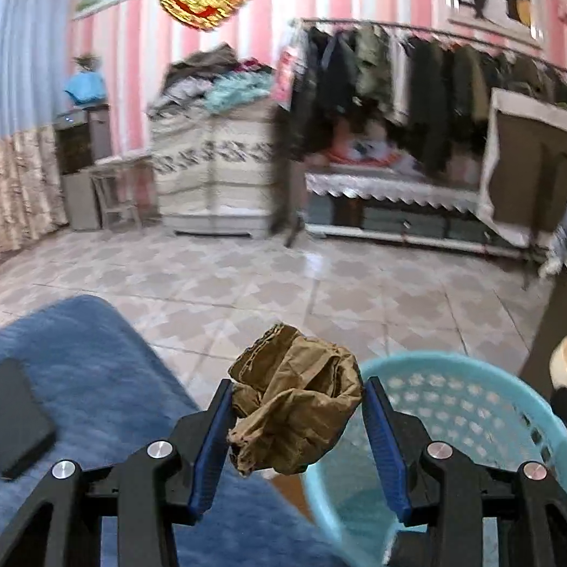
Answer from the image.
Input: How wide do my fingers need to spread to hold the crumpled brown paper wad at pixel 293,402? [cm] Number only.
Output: 4.3
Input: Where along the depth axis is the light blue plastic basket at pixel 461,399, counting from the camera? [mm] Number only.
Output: 331
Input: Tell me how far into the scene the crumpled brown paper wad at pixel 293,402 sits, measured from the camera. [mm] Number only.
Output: 94
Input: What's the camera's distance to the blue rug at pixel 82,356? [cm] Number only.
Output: 30.6
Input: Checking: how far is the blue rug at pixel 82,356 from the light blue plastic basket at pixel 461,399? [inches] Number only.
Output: 16.5
